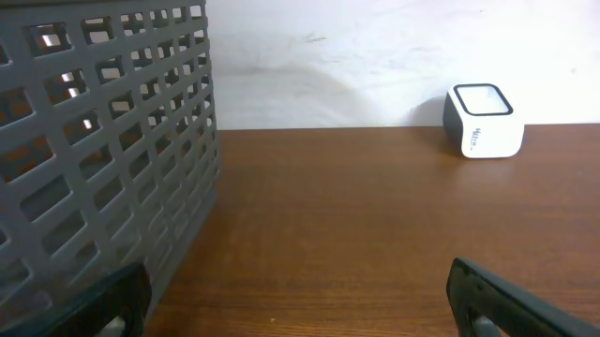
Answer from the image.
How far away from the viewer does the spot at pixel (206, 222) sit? The spot at pixel (206, 222) sits about 39.2 cm away.
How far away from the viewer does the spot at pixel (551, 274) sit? The spot at pixel (551, 274) sits about 29.0 cm away.
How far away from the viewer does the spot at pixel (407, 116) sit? The spot at pixel (407, 116) sits about 60.7 cm away.
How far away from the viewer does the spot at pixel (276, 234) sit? The spot at pixel (276, 234) sits about 36.5 cm away.
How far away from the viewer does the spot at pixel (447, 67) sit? The spot at pixel (447, 67) sits about 55.3 cm away.
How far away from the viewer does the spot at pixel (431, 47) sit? The spot at pixel (431, 47) sits about 53.9 cm away.
